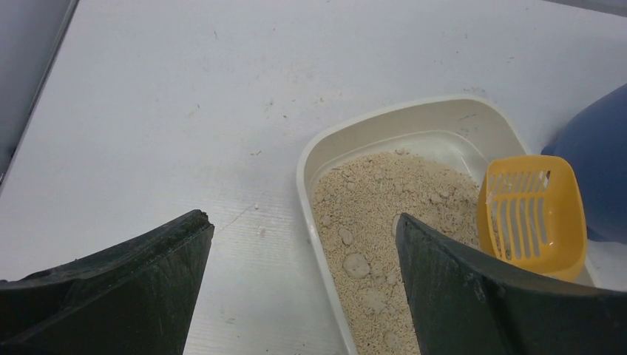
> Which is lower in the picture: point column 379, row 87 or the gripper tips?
the gripper tips
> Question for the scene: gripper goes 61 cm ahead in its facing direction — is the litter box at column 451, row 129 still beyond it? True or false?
false
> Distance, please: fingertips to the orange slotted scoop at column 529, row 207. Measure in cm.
25.6 cm
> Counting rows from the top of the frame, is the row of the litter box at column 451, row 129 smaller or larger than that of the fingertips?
smaller
